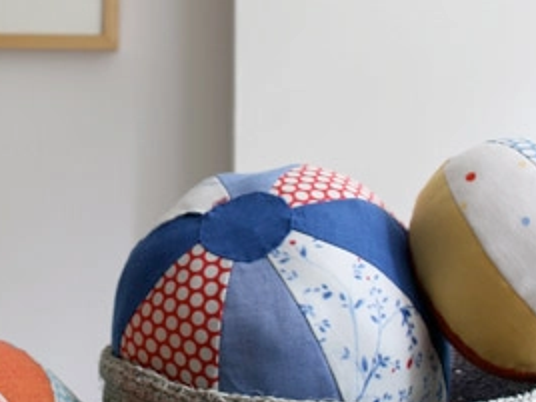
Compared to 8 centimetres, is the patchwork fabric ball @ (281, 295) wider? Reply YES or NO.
YES

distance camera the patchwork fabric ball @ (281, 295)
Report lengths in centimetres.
Approx. 82.9 centimetres

